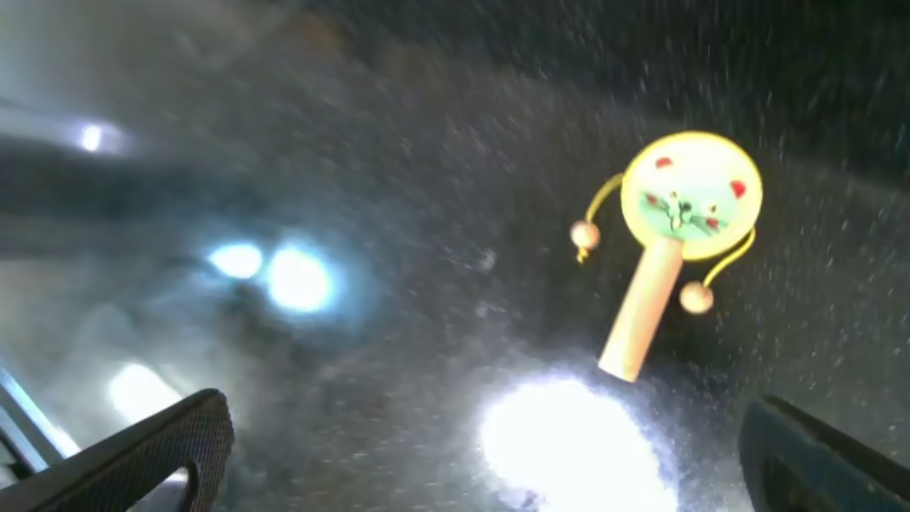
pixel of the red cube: No red cube in view.
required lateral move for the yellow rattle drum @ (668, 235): Right.
